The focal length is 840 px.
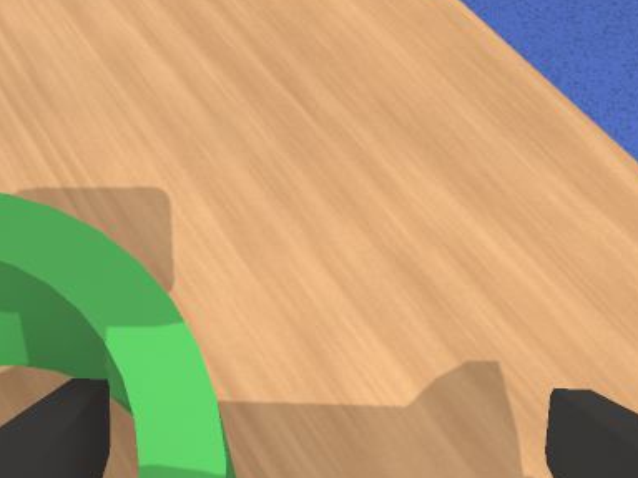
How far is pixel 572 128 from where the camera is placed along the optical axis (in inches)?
7.96

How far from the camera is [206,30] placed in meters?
0.217

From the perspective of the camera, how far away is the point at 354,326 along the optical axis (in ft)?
0.573

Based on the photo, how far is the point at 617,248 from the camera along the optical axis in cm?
18.5

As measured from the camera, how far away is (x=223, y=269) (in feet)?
0.594

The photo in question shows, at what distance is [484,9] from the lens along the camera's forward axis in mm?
1258

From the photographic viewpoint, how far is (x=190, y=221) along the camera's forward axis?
187 millimetres

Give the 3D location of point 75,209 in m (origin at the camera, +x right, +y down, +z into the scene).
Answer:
(-0.056, -0.007, 0.188)

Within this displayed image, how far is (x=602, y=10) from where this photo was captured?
1.258 m

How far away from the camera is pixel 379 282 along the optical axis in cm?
18.0
